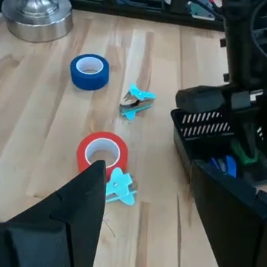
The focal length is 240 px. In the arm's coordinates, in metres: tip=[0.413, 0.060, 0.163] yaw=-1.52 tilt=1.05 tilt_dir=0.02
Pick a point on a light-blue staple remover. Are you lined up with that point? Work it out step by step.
Light-blue staple remover: at (120, 185)
Going straight down, the gripper lands at: (133, 260)
Offset right in the picture ~ -0.016 m
Offset up in the picture ~ 0.063 m
Picture right, in the arm's axes = (cos(yaw), sin(yaw)) = (cos(-1.52), sin(-1.52)) = (0.051, -0.999)
Picture up, in the arm's axes = (-sin(yaw), cos(yaw)) = (0.999, 0.051)
Move = offset right * picture right + offset up * picture up = -0.016 * (0.051, -0.999) + 0.063 * (0.999, 0.051) = (0.062, 0.019) m
New position = tip + move = (0.413, 0.060) + (0.062, 0.019) = (0.475, 0.079) m
Distance to move = sqrt(0.062**2 + 0.019**2) = 0.065 m
Lined up (within 0.02 m)? 0.065 >= 0.02, so no
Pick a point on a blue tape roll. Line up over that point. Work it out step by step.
Blue tape roll: at (89, 72)
Going straight down, the gripper lands at: (133, 260)
Offset right in the picture ~ -0.070 m
Offset up in the picture ~ 0.262 m
Picture right, in the arm's axes = (cos(yaw), sin(yaw)) = (cos(-1.52), sin(-1.52)) = (0.051, -0.999)
Picture up, in the arm's axes = (-sin(yaw), cos(yaw)) = (0.999, 0.051)
Move = offset right * picture right + offset up * picture up = -0.070 * (0.051, -0.999) + 0.262 * (0.999, 0.051) = (0.258, 0.083) m
New position = tip + move = (0.413, 0.060) + (0.258, 0.083) = (0.671, 0.143) m
Distance to move = sqrt(0.258**2 + 0.083**2) = 0.271 m
Lined up to begin with (within 0.02 m)? 0.271 >= 0.02, so no
